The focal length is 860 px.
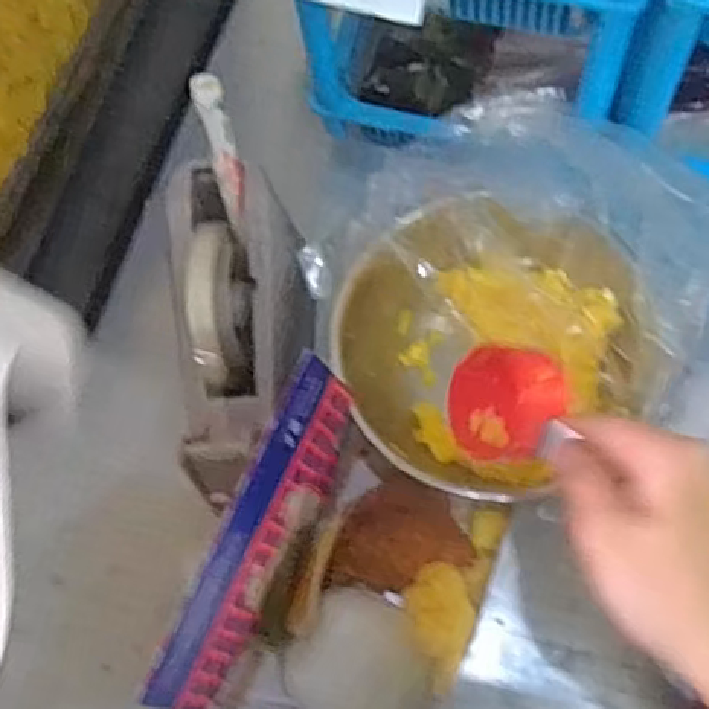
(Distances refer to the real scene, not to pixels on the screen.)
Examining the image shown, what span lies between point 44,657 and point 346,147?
400mm

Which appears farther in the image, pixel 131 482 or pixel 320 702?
pixel 131 482

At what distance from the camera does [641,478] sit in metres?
0.304

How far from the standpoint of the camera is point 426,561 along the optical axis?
48.3cm

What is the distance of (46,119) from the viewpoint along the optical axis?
0.607m

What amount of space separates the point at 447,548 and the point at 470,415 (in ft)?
0.340

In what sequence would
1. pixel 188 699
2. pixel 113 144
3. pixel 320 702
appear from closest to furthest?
pixel 188 699 < pixel 320 702 < pixel 113 144

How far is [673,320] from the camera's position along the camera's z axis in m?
0.465

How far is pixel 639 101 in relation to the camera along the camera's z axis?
496 millimetres

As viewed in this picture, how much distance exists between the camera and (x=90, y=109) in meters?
0.643

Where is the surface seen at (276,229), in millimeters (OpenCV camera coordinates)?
(-46, -75, 533)

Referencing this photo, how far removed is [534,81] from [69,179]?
0.328m

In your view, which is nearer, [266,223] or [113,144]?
[266,223]

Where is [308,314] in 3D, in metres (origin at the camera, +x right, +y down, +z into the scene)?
(-0.028, -0.024, 0.548)

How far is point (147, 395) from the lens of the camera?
58.7 cm

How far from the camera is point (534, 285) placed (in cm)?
49.4

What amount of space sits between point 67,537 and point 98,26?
1.151 feet

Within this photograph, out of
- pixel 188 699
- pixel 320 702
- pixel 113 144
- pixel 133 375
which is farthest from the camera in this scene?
pixel 113 144

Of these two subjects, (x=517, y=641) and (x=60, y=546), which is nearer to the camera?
(x=517, y=641)

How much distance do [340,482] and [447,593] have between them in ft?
0.335

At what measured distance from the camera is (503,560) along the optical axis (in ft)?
1.663

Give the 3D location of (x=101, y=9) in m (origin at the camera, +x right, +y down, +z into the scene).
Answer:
(-0.173, -0.236, 0.632)

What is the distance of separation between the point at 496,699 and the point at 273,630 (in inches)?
5.48
